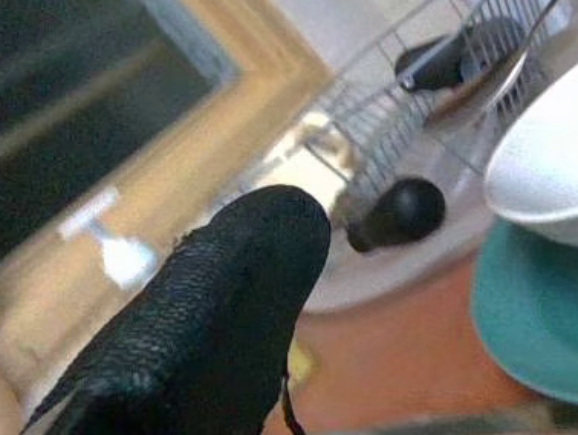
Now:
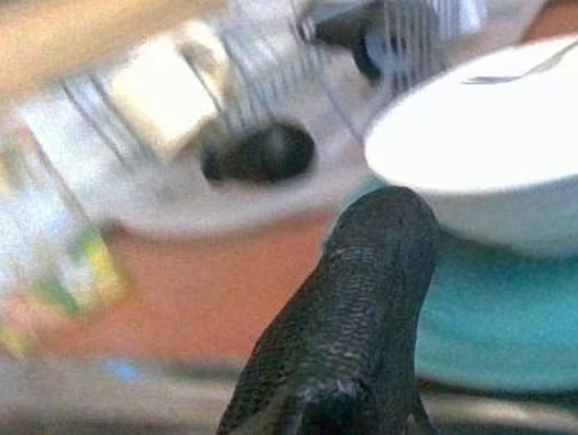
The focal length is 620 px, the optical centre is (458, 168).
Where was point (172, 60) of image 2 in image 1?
[295, 150]
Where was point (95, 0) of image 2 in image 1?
[225, 116]
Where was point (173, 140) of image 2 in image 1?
hidden
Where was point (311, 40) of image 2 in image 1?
[413, 89]
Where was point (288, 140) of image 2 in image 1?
[415, 193]
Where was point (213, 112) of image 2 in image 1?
[343, 185]
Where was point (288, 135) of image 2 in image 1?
[414, 189]
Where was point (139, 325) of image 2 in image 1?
[335, 400]
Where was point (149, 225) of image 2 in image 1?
[320, 305]
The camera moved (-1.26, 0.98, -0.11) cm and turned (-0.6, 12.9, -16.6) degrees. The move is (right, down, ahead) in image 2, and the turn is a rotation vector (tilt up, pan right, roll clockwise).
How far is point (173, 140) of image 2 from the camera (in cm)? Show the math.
Match in image 1: hidden, so can't triangulate
Estimated depth: about 48.2 cm
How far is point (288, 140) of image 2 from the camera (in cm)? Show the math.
Match in image 1: (415, 193)
Lens distortion: small
Corrected for the turn = (415, 193) rotated by (0.6, -12.9, 16.6) degrees = (267, 153)
Shift in x = 267 - 288 = -21 px
Pixels from centre = 267 - 458 = -191 px
Depth = (focal length * move right - pixels from centre * move ahead) / shift = (620 * (-1.26) - (-191) * (-0.11)) / (-21) = (-781.2 - 21.01) / (-21) = -802.21 / (-21) = 38.2 cm
